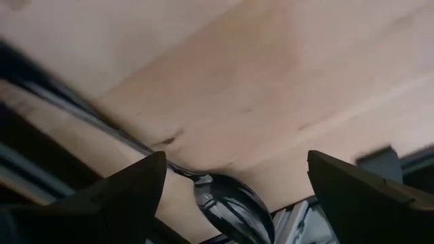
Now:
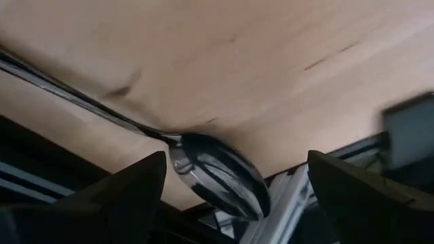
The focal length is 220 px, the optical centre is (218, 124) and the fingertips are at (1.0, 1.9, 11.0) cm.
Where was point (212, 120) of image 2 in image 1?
[229, 164]
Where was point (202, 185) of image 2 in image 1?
[222, 217]
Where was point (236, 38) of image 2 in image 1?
[251, 109]
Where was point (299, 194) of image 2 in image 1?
[297, 227]
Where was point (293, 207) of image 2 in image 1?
[293, 239]
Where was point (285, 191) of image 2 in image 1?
[285, 225]
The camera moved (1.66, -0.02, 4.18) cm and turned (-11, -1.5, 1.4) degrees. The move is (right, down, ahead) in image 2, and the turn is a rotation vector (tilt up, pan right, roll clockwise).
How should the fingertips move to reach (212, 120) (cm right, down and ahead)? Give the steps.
Match in image 1: (229, 164)
Lens distortion: small
Corrected for the turn = (229, 164) rotated by (11, 1.5, -1.4) degrees = (235, 121)
Disparity in x = 235 - 212 = 23 px
Pixels from centre = 235 - 218 = 17 px
Depth = (focal length · move right - pixels from centre · move ahead) / disparity = (220 · 1.66 - 17 · 4.18) / 23 = (365.2 - 71.06) / 23 = 294.14 / 23 = 12.8 cm
Right of the camera = (x - centre x) · depth / focal length = (212 - 218) · 12.8 / 220 = -0.3 cm
Down from the camera = (y - centre y) · depth / focal length = (120 - 124) · 12.8 / 220 = -0.2 cm
Offset = (right, down, depth) - fingertips = (-0.3, -0.2, 12.8) - (1.0, 1.9, 11.0) = (-1.3, -2.1, 1.8) cm
Would closing now pinch that exact spot? no
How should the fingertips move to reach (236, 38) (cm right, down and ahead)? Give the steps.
Match in image 1: (251, 109)
Lens distortion: small
Corrected for the turn = (251, 109) rotated by (11, 1.5, -1.4) degrees = (257, 64)
Disparity in y = 64 - 38 = 26 px
Pixels from centre = 64 - 124 = -60 px
Depth = (focal length · move down - pixels from centre · move ahead) / disparity = (220 · (-0.02) - (-60) · 4.18) / 26 = (-4.4 - (-250.8)) / 26 = 246.4 / 26 = 9.5 cm
Right of the camera = (x - centre x) · depth / focal length = (236 - 218) · 9.5 / 220 = 0.8 cm
Down from the camera = (y - centre y) · depth / focal length = (38 - 124) · 9.5 / 220 = -3.7 cm
Offset = (right, down, depth) - fingertips = (0.8, -3.7, 9.5) - (1.0, 1.9, 11.0) = (-0.2, -5.6, -1.5) cm
Would closing now pinch that exact spot? no
